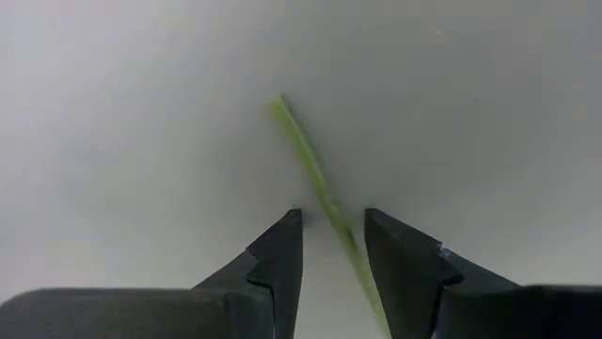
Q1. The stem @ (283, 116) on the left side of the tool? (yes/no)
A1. Yes

